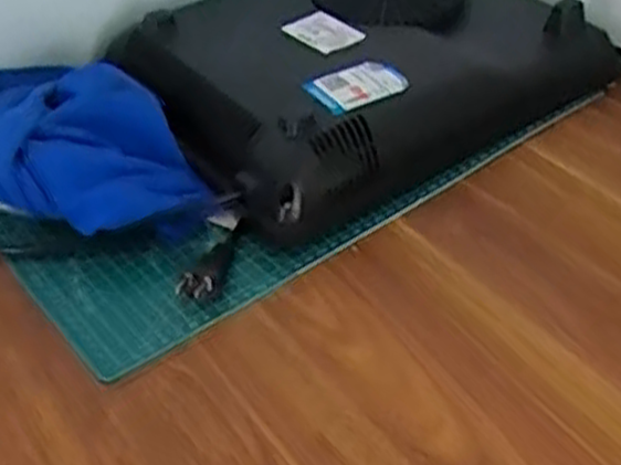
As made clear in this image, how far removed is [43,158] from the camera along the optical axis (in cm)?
59.8

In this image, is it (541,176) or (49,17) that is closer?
(541,176)

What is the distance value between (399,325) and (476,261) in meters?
0.07

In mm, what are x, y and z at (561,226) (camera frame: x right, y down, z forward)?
(163, -3, 585)

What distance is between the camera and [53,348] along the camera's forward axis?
1.642 ft

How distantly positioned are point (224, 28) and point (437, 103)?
17.9 centimetres

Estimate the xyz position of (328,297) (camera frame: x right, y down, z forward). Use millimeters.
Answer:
(11, 40, 542)

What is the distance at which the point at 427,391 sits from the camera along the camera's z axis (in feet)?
1.57

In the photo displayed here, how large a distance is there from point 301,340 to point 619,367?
17.8cm

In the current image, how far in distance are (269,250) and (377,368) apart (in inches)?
4.71

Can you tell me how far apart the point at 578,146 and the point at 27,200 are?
39.9 cm

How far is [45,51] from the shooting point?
767 millimetres

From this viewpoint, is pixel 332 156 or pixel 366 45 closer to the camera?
pixel 332 156

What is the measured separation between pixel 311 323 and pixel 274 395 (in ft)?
0.20

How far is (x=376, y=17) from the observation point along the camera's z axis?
0.71 metres

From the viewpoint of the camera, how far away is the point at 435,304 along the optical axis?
20.75 inches

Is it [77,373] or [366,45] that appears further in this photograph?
[366,45]

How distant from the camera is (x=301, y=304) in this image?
540 mm

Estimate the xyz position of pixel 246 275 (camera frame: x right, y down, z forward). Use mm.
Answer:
(-40, 27, 558)

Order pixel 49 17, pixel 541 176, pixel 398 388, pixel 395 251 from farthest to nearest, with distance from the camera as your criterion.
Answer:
1. pixel 49 17
2. pixel 541 176
3. pixel 395 251
4. pixel 398 388

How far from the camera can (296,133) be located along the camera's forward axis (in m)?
0.57

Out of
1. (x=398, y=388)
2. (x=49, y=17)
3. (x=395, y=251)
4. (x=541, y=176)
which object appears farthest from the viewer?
(x=49, y=17)

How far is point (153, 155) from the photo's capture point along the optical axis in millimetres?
613
